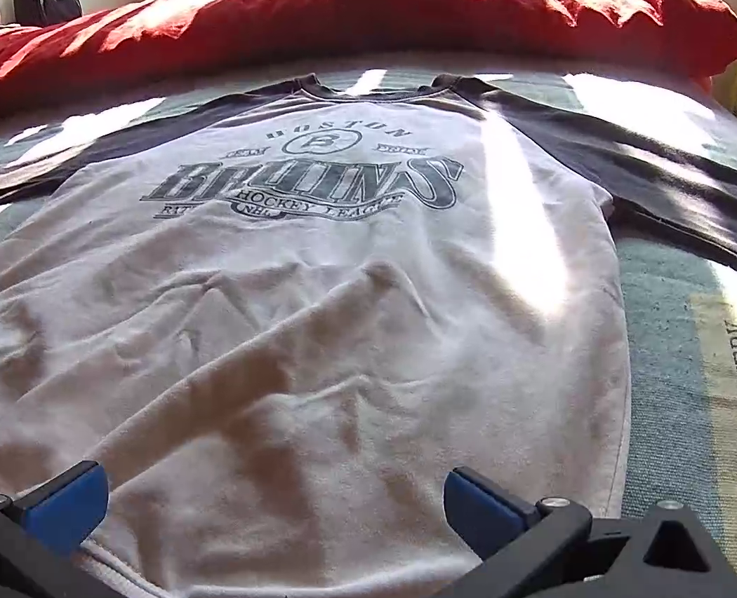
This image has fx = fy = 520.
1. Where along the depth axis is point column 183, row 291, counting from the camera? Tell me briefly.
From the lens, point column 183, row 291 is about 25.5 centimetres away.
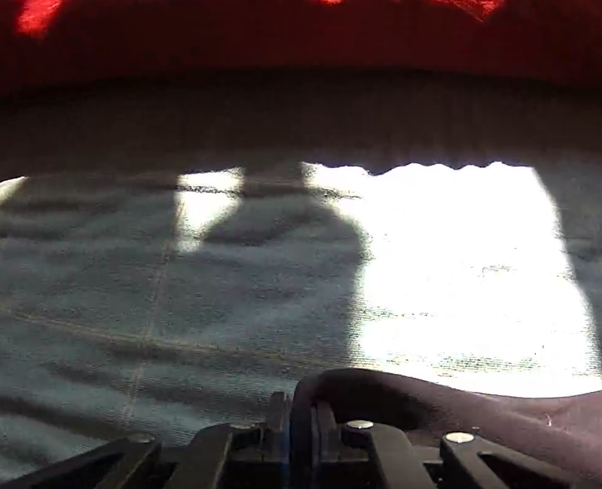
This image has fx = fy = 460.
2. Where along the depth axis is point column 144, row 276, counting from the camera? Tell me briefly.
From the lens, point column 144, row 276 is about 30.4 centimetres away.
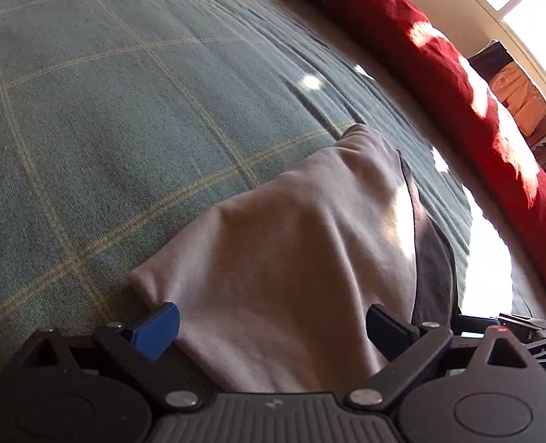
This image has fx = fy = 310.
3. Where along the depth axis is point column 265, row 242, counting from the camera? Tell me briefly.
From the lens, point column 265, row 242 is about 17.5 centimetres away.
